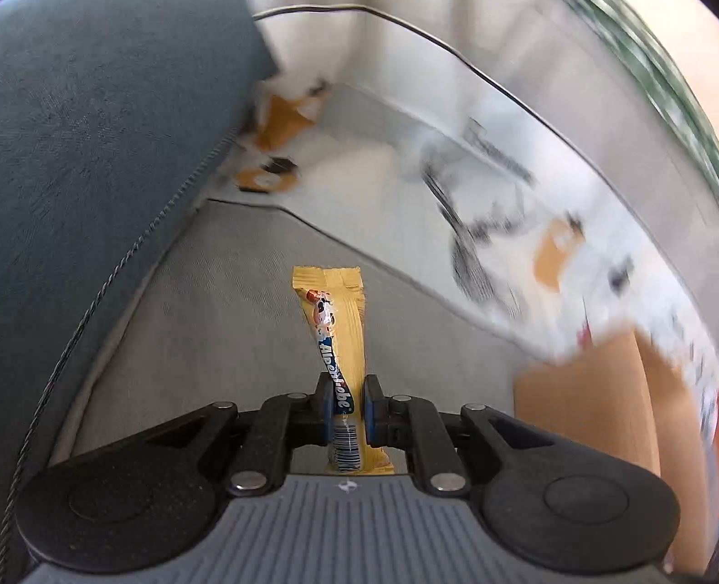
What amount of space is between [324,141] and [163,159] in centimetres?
22.6

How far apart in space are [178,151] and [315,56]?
0.148 m

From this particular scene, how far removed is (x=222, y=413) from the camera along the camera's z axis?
0.273 ft

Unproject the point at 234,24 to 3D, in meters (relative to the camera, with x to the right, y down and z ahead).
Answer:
(-0.080, -0.175, 0.157)

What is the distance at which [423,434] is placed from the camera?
0.077 metres

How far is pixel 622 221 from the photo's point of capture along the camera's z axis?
40.9cm

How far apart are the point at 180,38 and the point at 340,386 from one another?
0.605 ft

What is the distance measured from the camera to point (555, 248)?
1.433 feet

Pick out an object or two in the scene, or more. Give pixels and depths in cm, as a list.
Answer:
- grey sofa seat [201, 314]: 19.6 cm
- long yellow plastic stick packet [335, 324]: 13.4 cm

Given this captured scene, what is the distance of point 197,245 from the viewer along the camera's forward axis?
0.731ft

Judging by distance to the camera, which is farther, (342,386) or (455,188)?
(455,188)

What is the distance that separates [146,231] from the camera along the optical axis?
16.4 centimetres

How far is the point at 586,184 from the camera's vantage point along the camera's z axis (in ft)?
1.256

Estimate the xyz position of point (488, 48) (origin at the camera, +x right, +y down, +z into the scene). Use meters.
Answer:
(0.148, -0.276, 0.289)

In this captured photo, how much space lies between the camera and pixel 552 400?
247 millimetres

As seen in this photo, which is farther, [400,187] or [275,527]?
[400,187]

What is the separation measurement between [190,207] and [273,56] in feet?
0.432

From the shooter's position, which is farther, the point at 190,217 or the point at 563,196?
the point at 563,196
